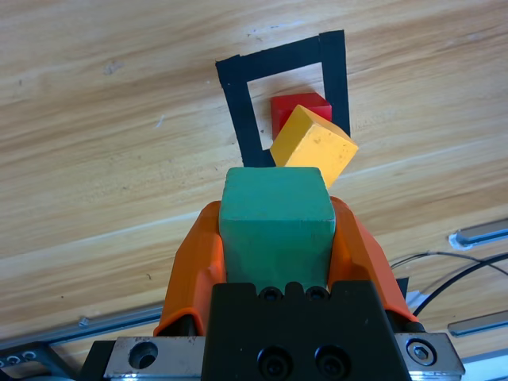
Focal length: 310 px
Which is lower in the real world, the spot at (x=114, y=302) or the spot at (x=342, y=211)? spot at (x=114, y=302)
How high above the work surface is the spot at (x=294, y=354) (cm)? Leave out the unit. 22.6
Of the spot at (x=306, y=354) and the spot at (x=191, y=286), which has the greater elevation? spot at (x=306, y=354)
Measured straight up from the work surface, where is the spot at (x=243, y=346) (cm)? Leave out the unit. 22.3
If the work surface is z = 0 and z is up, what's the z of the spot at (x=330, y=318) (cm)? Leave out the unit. 21.9
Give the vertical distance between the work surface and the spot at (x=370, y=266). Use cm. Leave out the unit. 19.7
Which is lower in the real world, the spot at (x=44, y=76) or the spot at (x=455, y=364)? spot at (x=44, y=76)
